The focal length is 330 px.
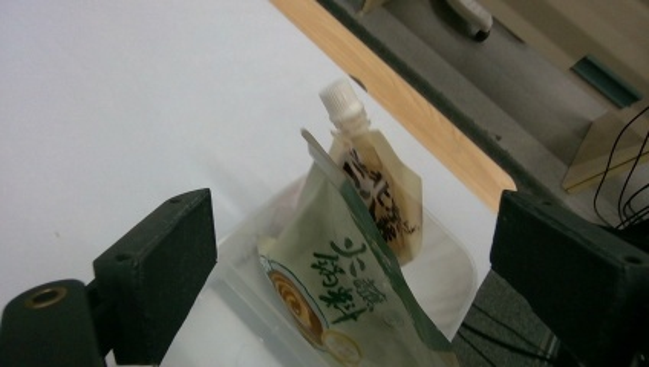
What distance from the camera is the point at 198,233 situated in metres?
0.085

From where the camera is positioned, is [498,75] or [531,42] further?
[498,75]

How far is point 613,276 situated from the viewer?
0.203ft

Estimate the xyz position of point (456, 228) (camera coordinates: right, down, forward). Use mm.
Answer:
(140, 48, 350)

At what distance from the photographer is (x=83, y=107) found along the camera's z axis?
291mm

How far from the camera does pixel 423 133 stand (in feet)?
1.397

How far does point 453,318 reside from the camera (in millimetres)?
218

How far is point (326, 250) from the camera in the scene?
0.191 meters

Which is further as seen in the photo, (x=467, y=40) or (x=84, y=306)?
(x=467, y=40)

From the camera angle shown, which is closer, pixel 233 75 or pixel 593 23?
pixel 233 75

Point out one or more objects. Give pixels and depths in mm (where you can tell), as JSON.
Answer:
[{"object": "spouted pouch", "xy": [375, 184], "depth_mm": 199}, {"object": "clear plastic box", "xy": [452, 268]}]

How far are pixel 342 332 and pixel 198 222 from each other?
154 mm

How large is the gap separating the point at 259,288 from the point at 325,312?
0.078 meters

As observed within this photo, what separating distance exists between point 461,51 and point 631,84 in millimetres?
689

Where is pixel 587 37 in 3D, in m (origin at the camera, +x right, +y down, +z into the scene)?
(0.833, -0.462, 1.045)

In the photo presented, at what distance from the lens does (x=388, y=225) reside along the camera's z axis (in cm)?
19.9

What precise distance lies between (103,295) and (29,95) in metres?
0.319

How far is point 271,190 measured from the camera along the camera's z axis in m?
0.307
